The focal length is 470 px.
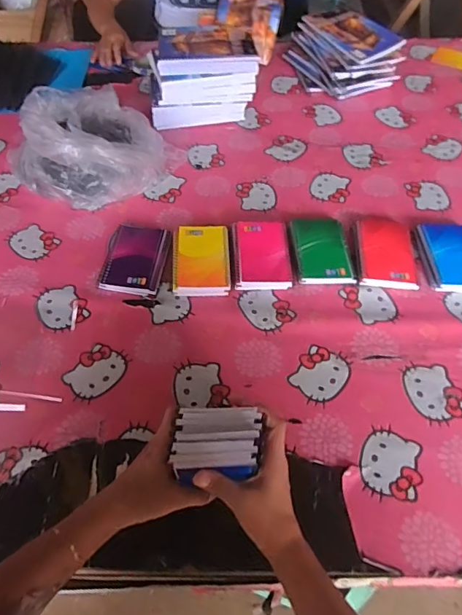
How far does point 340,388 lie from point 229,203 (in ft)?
1.320

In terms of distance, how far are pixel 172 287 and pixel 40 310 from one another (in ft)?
0.695

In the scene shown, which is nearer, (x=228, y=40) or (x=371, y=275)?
(x=371, y=275)

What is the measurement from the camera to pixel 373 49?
1.084 metres

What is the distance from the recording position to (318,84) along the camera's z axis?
3.700 feet

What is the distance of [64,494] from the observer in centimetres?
57.9

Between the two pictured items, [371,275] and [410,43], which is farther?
[410,43]

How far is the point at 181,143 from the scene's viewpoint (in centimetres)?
97.9

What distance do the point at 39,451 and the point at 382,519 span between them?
1.407ft

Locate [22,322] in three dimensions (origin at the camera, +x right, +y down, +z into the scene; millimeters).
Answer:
(-323, 23, 710)

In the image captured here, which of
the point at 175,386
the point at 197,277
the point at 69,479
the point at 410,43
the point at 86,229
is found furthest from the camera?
the point at 410,43

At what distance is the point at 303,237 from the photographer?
80.5 cm

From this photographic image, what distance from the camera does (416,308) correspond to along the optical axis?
0.755 metres

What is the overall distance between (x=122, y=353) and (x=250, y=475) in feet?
0.953

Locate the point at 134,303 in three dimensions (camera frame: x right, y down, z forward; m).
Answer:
(-0.153, -0.007, 0.736)

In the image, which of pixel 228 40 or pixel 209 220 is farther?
pixel 228 40

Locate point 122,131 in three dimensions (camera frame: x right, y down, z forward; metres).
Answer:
(-0.210, -0.344, 0.879)

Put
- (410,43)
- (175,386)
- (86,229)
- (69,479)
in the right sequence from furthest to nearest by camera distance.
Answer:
(410,43) > (86,229) > (175,386) > (69,479)

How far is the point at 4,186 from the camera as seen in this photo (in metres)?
0.894

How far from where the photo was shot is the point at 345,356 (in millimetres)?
702

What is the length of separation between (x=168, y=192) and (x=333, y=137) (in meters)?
0.387

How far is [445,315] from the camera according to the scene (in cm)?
75.4

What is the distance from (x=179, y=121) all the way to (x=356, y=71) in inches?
16.88
